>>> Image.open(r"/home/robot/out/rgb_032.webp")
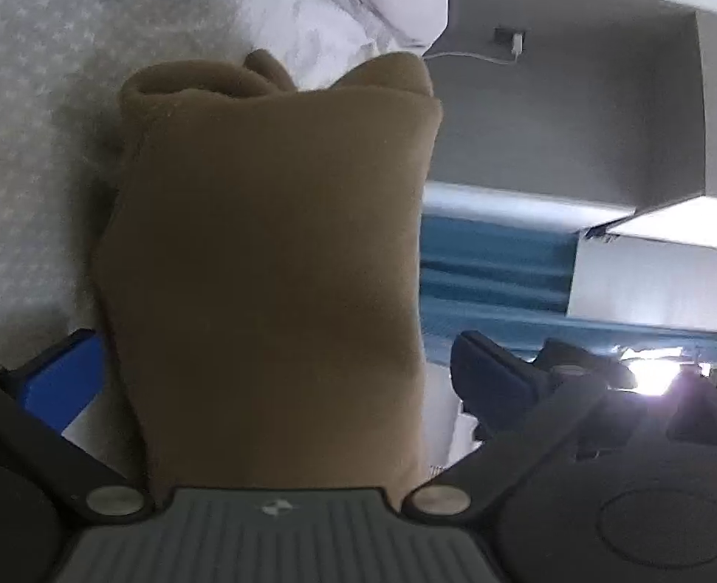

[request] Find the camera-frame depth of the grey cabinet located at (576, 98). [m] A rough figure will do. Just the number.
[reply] 1.5
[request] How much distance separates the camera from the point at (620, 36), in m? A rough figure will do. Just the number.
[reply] 1.4
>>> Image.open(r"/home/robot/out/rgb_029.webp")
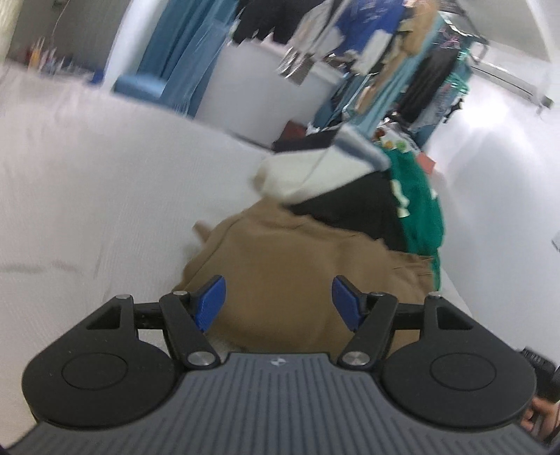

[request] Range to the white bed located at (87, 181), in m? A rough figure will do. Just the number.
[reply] 0.4
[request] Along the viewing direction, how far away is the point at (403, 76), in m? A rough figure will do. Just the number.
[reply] 1.4
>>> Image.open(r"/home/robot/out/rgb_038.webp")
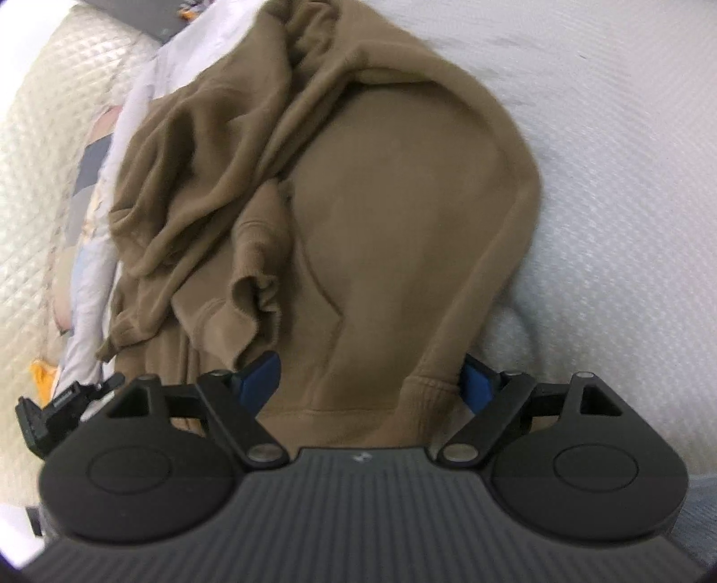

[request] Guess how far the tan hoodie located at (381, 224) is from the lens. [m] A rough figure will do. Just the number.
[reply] 0.2
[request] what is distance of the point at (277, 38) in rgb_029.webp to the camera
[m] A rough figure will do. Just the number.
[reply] 1.2
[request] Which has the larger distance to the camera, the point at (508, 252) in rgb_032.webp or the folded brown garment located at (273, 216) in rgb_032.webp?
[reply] point at (508, 252) in rgb_032.webp
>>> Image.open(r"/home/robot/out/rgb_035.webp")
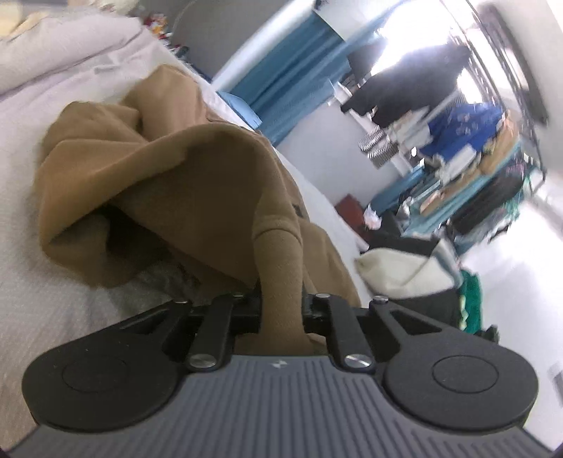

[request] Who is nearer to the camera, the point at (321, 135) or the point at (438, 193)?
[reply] point at (438, 193)
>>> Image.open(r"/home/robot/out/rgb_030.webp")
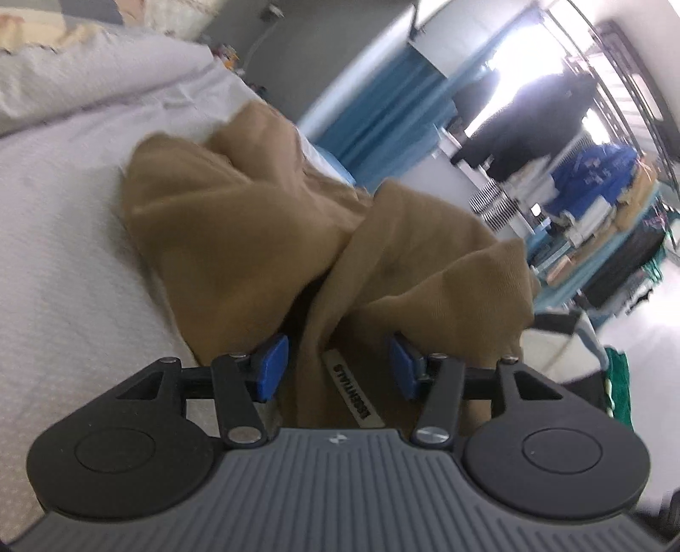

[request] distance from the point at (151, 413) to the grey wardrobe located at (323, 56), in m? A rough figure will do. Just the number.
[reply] 1.5
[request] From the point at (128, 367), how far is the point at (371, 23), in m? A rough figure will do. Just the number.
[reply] 1.5
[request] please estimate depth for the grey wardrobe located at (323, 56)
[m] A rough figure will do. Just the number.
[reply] 1.2
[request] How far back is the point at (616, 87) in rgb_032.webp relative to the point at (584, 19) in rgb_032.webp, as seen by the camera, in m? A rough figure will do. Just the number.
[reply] 0.2
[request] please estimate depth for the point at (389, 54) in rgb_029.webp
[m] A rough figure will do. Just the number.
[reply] 1.2
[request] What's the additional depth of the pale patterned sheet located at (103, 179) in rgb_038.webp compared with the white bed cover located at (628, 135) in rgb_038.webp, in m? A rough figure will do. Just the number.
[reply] 0.4
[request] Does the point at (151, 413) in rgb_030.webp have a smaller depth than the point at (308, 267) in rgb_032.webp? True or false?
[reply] true
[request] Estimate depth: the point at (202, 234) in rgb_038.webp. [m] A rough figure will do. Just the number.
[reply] 0.3
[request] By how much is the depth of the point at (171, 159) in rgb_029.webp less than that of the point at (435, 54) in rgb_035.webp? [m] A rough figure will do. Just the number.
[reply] 0.6
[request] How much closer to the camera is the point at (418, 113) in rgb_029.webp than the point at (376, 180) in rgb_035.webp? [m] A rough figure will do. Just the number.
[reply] 1.0
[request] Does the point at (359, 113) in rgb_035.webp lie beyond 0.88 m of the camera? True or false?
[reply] true
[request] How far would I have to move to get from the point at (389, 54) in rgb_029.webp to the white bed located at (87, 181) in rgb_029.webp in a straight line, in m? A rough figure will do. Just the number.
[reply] 1.6
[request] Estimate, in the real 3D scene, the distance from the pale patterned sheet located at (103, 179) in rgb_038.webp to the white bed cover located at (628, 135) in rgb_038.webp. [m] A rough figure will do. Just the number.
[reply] 0.9
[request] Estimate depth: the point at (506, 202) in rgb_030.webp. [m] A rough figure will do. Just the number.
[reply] 1.8
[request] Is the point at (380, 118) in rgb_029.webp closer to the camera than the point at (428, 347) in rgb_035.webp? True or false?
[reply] false
